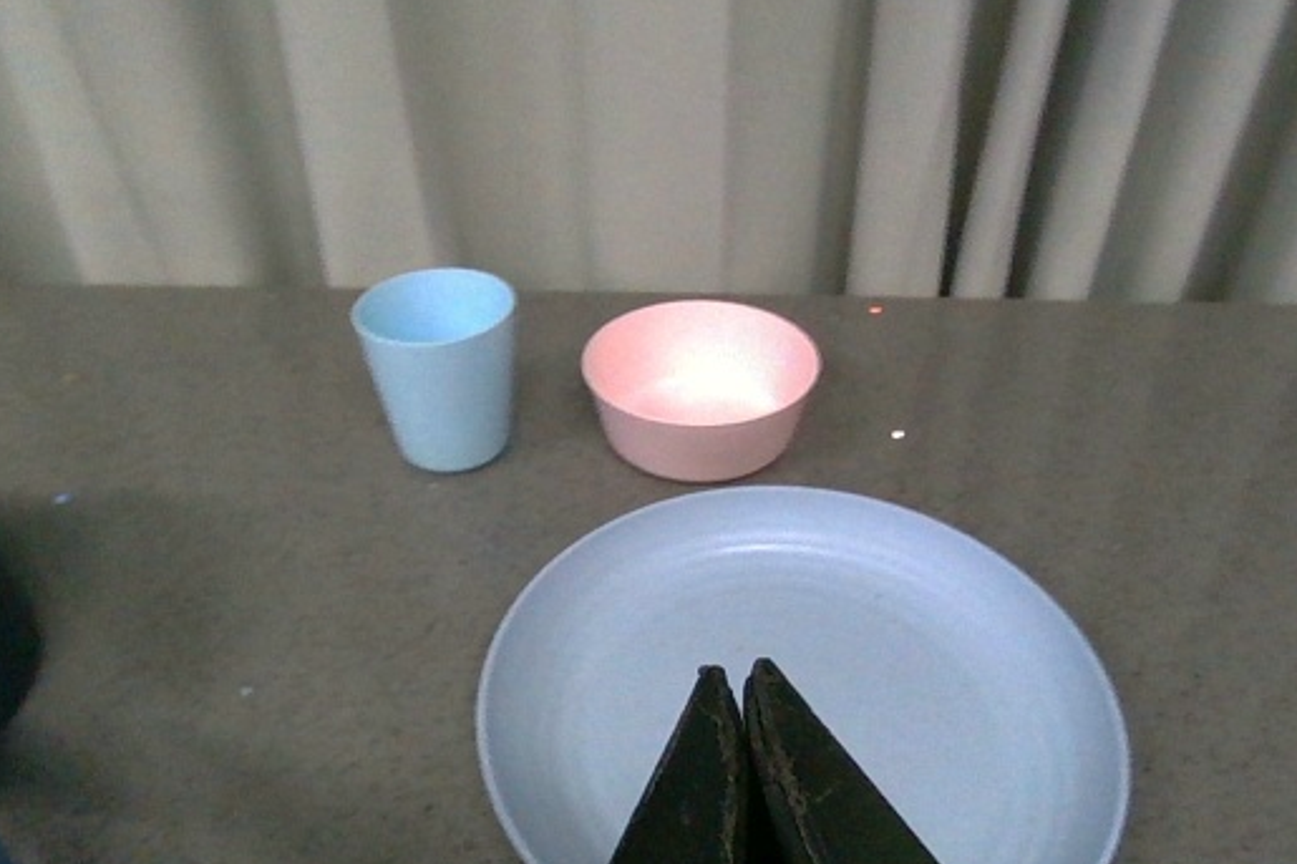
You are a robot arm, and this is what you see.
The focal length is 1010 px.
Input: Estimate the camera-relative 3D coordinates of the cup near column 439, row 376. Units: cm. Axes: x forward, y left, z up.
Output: (46.1, 9.9, 4.1)
